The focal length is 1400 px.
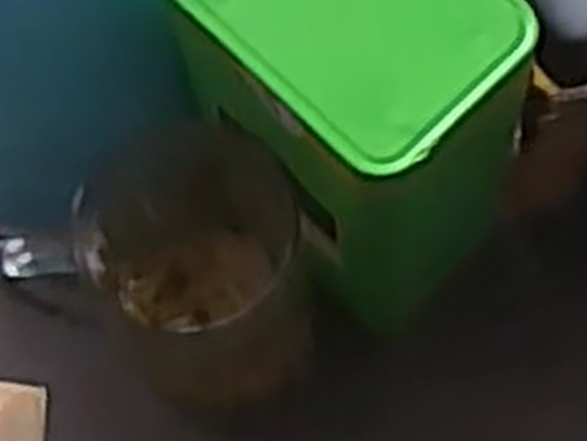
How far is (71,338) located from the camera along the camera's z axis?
0.55 metres

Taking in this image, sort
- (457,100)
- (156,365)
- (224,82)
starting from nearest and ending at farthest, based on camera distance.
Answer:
(457,100) → (224,82) → (156,365)

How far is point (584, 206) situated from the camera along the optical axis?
591mm

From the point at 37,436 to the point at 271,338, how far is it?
0.13m

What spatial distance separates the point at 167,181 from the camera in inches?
20.02

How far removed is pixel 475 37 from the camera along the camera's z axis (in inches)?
16.29

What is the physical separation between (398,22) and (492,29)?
0.093 feet

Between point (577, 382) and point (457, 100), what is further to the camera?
point (577, 382)

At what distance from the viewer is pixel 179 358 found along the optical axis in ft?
1.80

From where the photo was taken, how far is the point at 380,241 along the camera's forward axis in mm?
535

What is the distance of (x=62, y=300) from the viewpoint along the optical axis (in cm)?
54.6

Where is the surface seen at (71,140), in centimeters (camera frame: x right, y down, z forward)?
(-8.0, -2.9, 51.6)

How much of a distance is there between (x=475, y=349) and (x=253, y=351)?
0.300ft

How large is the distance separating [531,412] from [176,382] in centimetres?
14.2

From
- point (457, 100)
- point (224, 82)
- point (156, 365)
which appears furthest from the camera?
point (156, 365)

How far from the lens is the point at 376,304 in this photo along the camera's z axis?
554 mm

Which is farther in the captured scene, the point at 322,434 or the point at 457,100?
the point at 322,434

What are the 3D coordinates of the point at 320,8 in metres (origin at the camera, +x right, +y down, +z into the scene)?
(0.008, -0.064, 0.422)

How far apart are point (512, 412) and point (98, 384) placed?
0.535ft

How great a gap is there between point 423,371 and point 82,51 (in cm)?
18.6

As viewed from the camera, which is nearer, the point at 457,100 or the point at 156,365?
the point at 457,100

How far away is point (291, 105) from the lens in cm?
41.8

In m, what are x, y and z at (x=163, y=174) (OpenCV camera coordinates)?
(-0.046, -0.017, 0.507)
